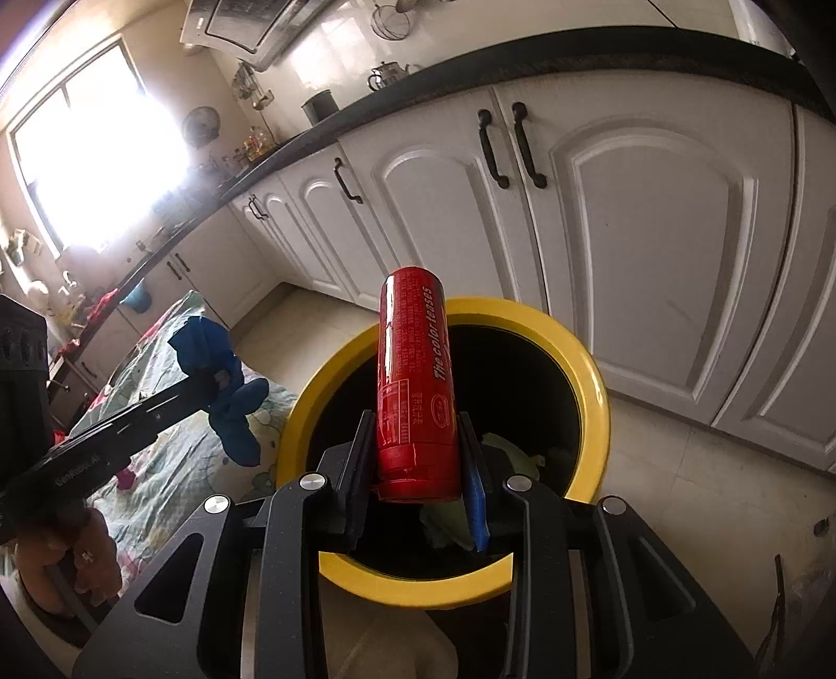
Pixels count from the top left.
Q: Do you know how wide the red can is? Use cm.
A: 2.6 cm
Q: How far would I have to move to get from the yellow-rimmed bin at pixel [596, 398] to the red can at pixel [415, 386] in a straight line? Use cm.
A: 15.0 cm
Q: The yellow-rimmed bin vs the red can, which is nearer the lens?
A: the red can
